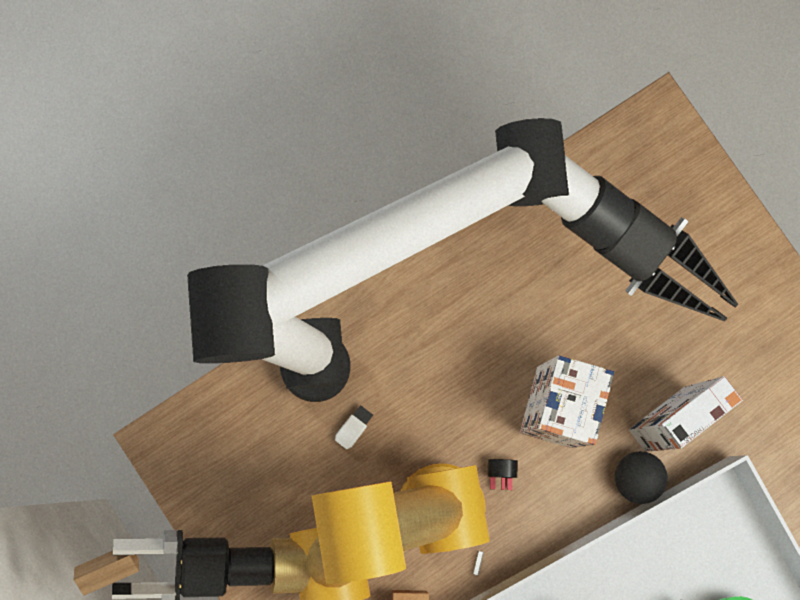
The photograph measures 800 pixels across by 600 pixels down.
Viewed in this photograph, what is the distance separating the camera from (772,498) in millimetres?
1639

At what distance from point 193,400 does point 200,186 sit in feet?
3.297

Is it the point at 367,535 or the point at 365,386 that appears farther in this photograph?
the point at 365,386

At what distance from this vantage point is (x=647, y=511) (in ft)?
5.098

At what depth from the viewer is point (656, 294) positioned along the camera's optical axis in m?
1.353

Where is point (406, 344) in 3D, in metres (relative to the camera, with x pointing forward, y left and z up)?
(1.643, -0.008, -0.058)

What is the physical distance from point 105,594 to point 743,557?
95.2 centimetres

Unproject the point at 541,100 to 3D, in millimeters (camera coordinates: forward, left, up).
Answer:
(2610, -293, 414)

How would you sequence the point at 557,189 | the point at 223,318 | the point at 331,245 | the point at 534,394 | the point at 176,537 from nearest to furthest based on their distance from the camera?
1. the point at 223,318
2. the point at 331,245
3. the point at 557,189
4. the point at 176,537
5. the point at 534,394

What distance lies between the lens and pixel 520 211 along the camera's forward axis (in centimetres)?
167.6

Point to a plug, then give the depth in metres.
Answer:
(353, 427), 1.609 metres

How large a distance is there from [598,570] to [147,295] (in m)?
1.228

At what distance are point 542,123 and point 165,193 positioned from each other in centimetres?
142.9

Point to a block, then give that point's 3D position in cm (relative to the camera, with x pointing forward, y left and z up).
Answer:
(104, 571), at (145.8, 34.2, -31.4)

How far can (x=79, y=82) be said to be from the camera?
8.415ft

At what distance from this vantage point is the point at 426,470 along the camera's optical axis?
5.206 ft

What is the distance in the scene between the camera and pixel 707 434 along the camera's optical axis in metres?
1.647

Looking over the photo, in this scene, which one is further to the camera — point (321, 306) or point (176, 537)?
point (321, 306)

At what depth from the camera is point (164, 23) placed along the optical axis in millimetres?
2592
